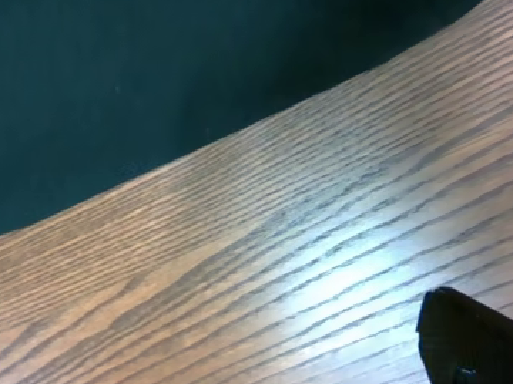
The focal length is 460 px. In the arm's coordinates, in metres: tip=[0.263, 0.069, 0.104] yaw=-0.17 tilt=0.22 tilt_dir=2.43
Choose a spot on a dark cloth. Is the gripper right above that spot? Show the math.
Dark cloth: pixel (17, 37)
Where the gripper would land: (253, 141)
Error right in the picture: about -0.108 m
Error up in the picture: about 0.042 m
Picture right, in the arm's axes = (cos(yaw), sin(yaw)) = (cos(-0.17), sin(-0.17)) = (0.986, -0.169)
Picture up, in the arm's axes = (-sin(yaw), cos(yaw)) = (0.169, 0.986)
Move = error right * picture right + error up * picture up = -0.108 * (0.986, -0.169) + 0.042 * (0.169, 0.986) = (-0.099, 0.060) m
New position = tip + move = (0.263, 0.069) + (-0.099, 0.060) = (0.164, 0.129) m
Distance to move = sqrt((-0.099)^2 + 0.060^2) = 0.116 m
Lined up (within 0.02 m)? 0.116 >= 0.02, so no
